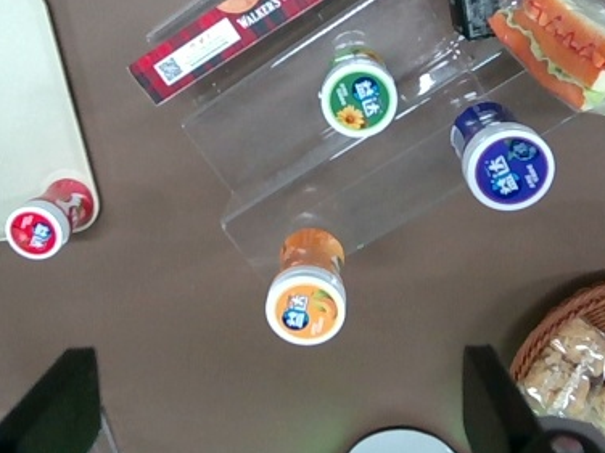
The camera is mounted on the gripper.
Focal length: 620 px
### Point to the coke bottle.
I can't find the coke bottle in this picture.

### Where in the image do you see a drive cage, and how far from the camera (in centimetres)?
I don't see a drive cage.

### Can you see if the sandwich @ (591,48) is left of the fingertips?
No

